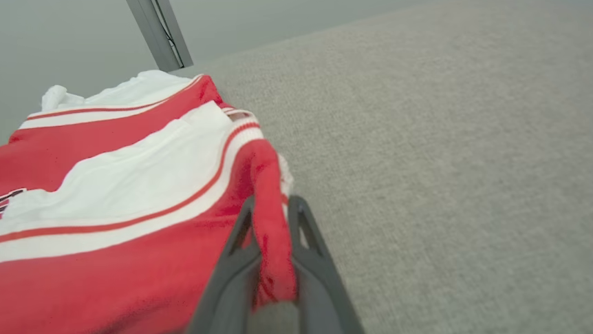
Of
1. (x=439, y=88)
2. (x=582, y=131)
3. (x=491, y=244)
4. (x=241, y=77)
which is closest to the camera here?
(x=491, y=244)

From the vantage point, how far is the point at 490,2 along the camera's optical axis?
1.059 ft

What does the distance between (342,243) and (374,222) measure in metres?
0.018

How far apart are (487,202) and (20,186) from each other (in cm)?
25.8

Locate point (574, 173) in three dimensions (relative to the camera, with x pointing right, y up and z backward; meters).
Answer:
(0.127, -0.003, -0.157)

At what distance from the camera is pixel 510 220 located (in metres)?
0.144

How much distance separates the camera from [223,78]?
0.964ft

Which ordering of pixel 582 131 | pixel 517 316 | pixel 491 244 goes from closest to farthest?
pixel 517 316 → pixel 491 244 → pixel 582 131

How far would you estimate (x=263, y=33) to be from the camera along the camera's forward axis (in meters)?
0.622

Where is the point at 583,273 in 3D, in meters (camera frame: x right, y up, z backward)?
(0.105, -0.039, -0.123)

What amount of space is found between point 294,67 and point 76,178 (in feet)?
0.597

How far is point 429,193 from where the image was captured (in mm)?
160

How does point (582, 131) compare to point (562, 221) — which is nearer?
point (562, 221)

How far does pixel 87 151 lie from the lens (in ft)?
0.687

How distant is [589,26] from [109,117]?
1.187 ft

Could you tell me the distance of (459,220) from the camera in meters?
0.147

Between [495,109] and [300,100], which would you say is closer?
[495,109]

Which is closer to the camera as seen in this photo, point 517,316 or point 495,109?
point 517,316

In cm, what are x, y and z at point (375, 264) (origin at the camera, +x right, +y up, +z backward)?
(3.2, -4.0, -13.7)

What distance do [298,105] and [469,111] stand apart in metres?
0.104

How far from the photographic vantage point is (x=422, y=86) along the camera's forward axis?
228 mm

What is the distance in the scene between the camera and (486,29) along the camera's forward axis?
0.916 feet

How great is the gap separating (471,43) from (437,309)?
0.219 m
